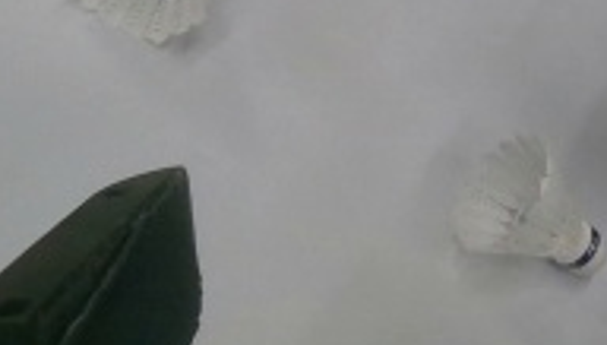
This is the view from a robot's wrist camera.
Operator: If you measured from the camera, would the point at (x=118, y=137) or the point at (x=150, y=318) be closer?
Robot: The point at (x=150, y=318)
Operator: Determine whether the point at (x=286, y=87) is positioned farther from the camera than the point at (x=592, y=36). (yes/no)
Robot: No
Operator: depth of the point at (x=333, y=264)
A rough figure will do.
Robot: 311 mm
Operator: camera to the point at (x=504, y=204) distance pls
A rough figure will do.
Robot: 355 mm
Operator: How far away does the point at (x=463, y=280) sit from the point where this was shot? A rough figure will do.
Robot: 327 mm
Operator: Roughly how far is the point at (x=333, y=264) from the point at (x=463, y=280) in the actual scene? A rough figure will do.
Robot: 66 mm
